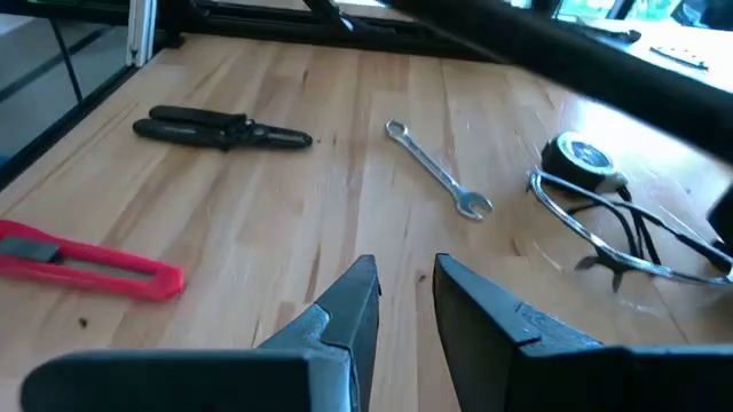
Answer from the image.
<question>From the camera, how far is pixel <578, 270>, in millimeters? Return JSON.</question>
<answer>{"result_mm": 264}</answer>
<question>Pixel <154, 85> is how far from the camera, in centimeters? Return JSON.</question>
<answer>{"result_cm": 40.5}</answer>
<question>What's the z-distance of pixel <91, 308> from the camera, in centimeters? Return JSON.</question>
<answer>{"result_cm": 22.2}</answer>
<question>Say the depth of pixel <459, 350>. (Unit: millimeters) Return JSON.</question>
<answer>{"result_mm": 83}</answer>
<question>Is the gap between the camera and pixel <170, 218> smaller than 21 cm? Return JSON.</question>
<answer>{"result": false}</answer>
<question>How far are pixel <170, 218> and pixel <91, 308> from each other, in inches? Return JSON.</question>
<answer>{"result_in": 3.1}</answer>
